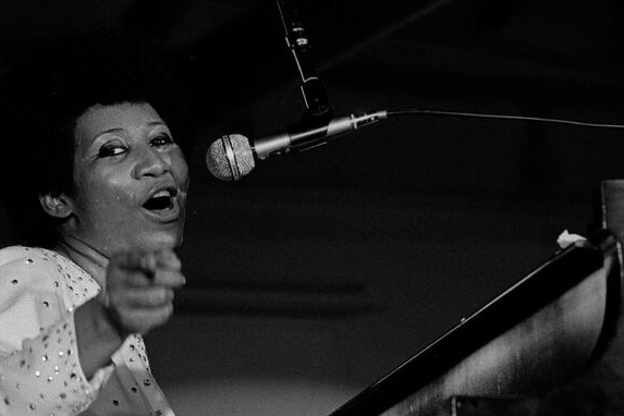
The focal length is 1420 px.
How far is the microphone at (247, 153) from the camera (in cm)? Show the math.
Edges: (217, 179), (382, 111)
Actual span across the view ≈ 31.6 cm
Span in pixels = √((382 - 217)² + (179 - 111)²) = 178 px
Depth = focal length · actual span / span in pixels = 1420 · 31.6 / 178 = 252.1 cm
